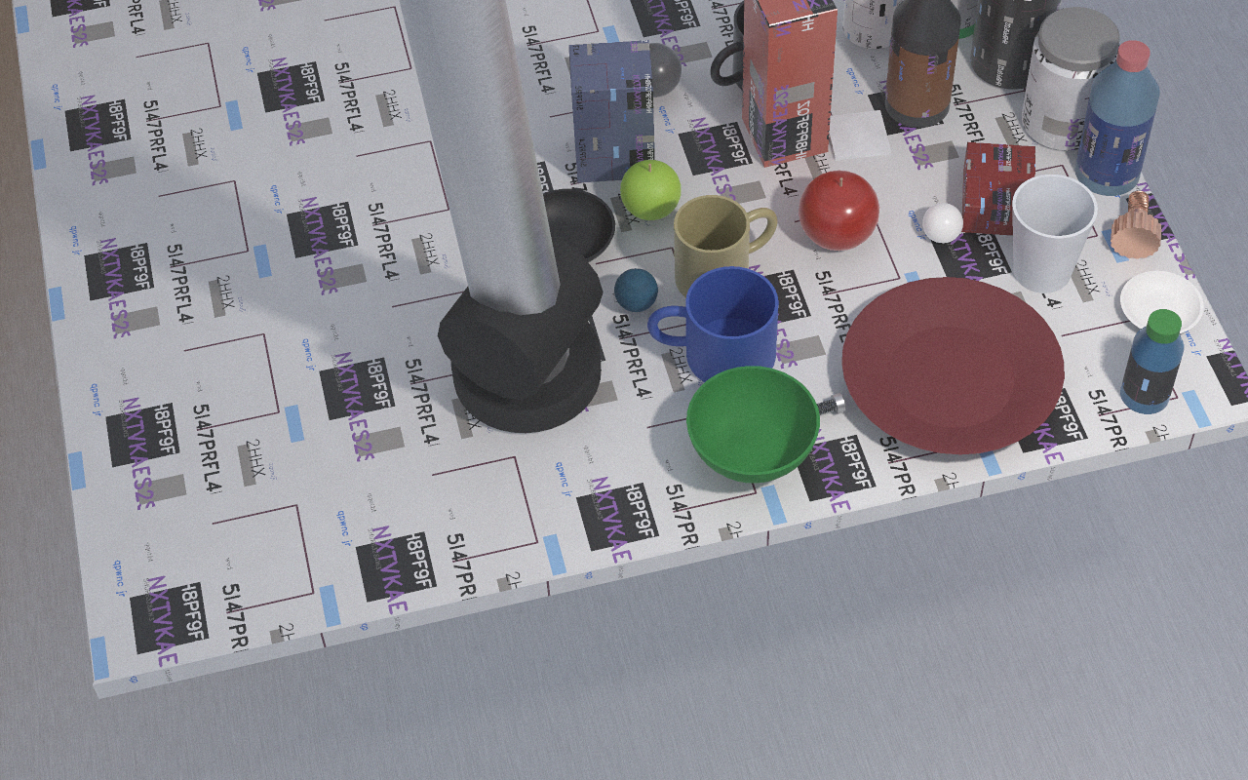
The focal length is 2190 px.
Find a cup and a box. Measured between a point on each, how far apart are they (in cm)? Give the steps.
Cup: pixel (1050, 230), depth ≈ 215.4 cm
Box: pixel (994, 185), depth ≈ 217.6 cm
Offset across the image ≈ 7.0 cm
Depth offset = 217.6 - 215.4 = 2.2 cm
Total distance = √(offset across the image² + depth offset²) = √(7.0² + 2.2²) = 7.3 cm
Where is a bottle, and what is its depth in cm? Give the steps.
Location: (1118, 123)
Edges: (1087, 110), (1151, 125)
Apparent size = √((1151 - 1087)² + (125 - 110)²) = 66 px
Actual size ≈ 6.4 cm
Distance from the camera = focal length × actual size / apparent size = 2190 × 6.4 / 66 = 212.4 cm
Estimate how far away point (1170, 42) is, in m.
3.203
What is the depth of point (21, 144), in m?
3.151
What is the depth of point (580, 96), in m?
2.144
